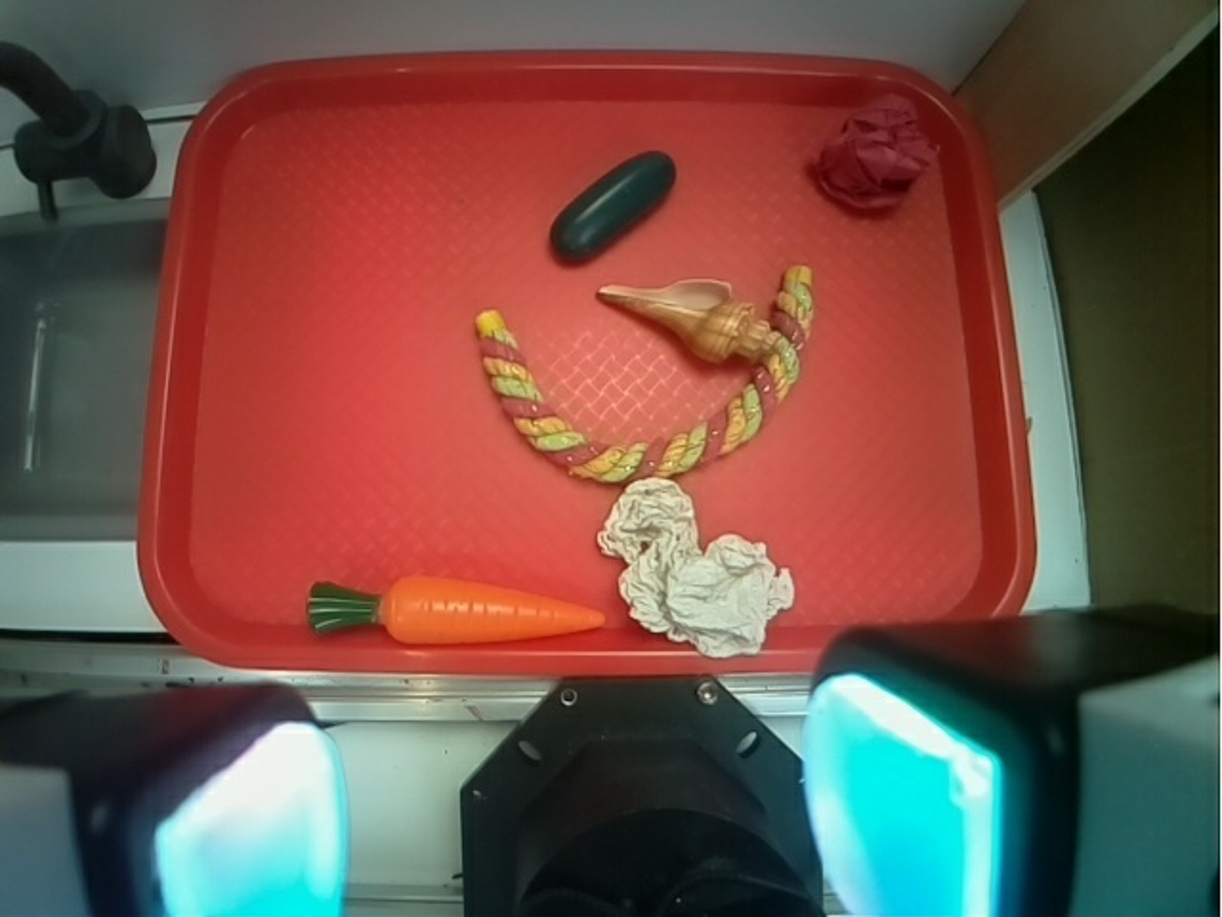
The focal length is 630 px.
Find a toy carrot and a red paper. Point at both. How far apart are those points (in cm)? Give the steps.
Toy carrot: at (461, 612), depth ≈ 26.9 cm
Red paper: at (873, 151), depth ≈ 28.3 cm
Gap in the image plane ≈ 28.0 cm
Depth gap = 28.3 - 26.9 = 1.4 cm
Total distance = √(gap in the image plane² + depth gap²) = √(28.0² + 1.4²) = 28.0 cm
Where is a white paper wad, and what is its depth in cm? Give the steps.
Location: (697, 575)
Edge pixels: (606, 518), (767, 629)
Size in pixels = √((767 - 606)² + (629 - 518)²) = 196 px
Physical size ≈ 8.3 cm
Distance = focal length · physical size / size in pixels = 630 · 8.3 / 196 = 26.7 cm
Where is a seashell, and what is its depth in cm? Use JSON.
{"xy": [688, 312], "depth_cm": 28.8}
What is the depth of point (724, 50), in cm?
31.3
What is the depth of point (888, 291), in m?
0.311
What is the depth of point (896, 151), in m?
0.280
